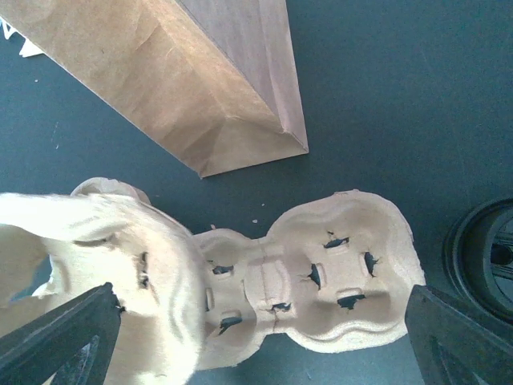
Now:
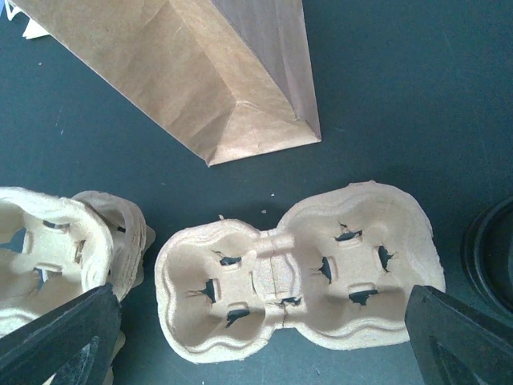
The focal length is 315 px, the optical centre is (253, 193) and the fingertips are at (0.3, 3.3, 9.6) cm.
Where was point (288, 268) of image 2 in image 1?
[278, 275]
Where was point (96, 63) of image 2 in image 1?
[92, 83]
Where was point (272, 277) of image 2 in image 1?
[262, 284]
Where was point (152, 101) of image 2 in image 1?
[145, 117]
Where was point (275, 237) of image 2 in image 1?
[265, 245]
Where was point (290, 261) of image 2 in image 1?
[280, 268]
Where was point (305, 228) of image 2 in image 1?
[294, 236]
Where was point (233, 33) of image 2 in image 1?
[220, 54]
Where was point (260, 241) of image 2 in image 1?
[251, 250]
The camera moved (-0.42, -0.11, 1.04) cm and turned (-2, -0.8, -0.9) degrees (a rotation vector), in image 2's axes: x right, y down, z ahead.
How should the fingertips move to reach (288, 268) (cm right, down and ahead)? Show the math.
Match in image 1: (278, 275)
Lens distortion: small
Without the rotation = (278, 275) rotated by (2, 0.8, 0.9) degrees = (281, 264)
Shift in x = 281 - 288 = -7 px, too small to triangulate
Depth by eye ≈ 22.7 cm
Right of the camera = (x - centre x) · depth / focal length = (288 - 253) · 22.7 / 315 = 2.5 cm
Down from the camera = (y - centre y) · depth / focal length = (268 - 193) · 22.7 / 315 = 5.4 cm
From the fingertips = (right, down, depth) - fingertips = (2.5, 5.4, 22.7) - (0.3, 3.3, 9.6) = (2.2, 2.1, 13.1) cm
Would closing now pinch that exact spot? no
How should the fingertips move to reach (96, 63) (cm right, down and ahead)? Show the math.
Match in image 1: (92, 83)
Lens distortion: small
Without the rotation = (92, 83) rotated by (2, 0.8, 0.9) degrees = (97, 69)
Shift in y = 69 - 63 = 6 px, too small to triangulate
Depth by eye ≈ 17.0 cm
Right of the camera ≈ -8.6 cm
Down from the camera ≈ -7.1 cm
From the fingertips = (right, down, depth) - fingertips = (-8.6, -7.1, 17.0) - (0.3, 3.3, 9.6) = (-8.9, -10.4, 7.4) cm
Would closing now pinch that exact spot? no
